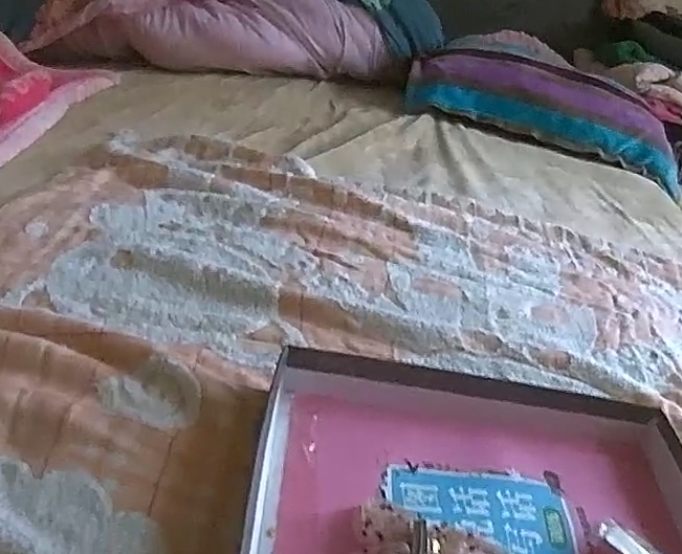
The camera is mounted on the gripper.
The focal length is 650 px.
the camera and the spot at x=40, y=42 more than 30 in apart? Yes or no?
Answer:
yes
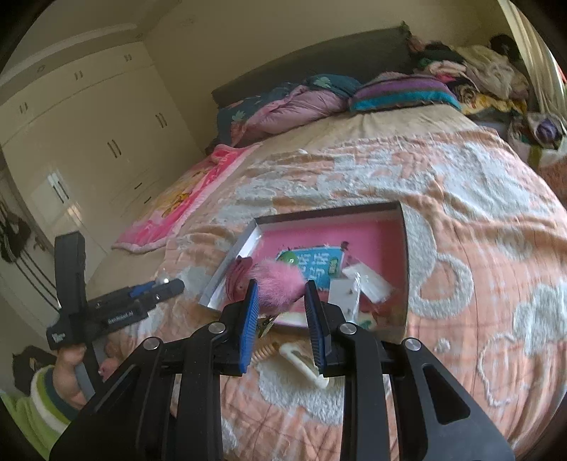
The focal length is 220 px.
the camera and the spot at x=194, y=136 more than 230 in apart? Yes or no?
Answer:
no
